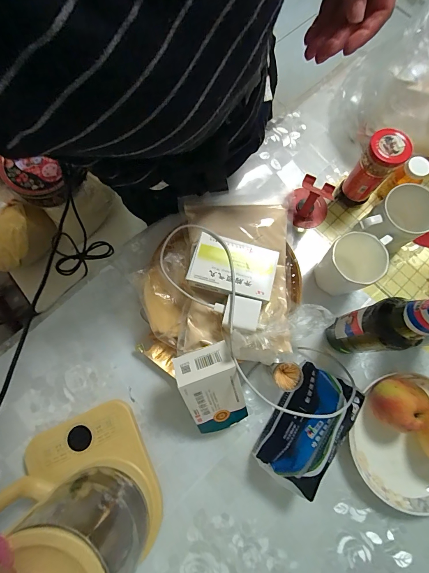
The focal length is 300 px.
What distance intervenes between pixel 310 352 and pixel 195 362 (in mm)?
223

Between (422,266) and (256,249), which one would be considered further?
(422,266)

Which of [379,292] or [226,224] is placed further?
[379,292]

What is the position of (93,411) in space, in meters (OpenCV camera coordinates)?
(-0.191, 0.198, 0.471)

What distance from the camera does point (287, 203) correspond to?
0.517 meters

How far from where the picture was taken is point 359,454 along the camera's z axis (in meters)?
0.478

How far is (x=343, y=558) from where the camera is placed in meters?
0.455

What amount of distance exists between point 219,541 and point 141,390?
0.256 metres

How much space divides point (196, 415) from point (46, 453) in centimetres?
23.7

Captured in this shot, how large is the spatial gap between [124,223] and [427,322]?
0.858 meters

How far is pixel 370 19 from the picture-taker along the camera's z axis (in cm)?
28.1

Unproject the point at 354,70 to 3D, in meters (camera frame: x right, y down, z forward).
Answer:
(0.298, -0.458, 0.631)

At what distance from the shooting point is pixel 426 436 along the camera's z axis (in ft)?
1.489

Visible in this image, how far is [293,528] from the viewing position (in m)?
0.463

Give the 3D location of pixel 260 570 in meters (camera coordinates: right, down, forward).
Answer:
(0.069, 0.425, 0.446)

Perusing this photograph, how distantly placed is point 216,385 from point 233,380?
0.024 meters

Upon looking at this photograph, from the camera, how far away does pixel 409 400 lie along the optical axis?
433 mm

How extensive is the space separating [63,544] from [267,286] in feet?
1.200

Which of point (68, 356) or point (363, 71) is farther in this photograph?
point (363, 71)

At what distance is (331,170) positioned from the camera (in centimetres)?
62.3

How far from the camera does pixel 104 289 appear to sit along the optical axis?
0.552 m
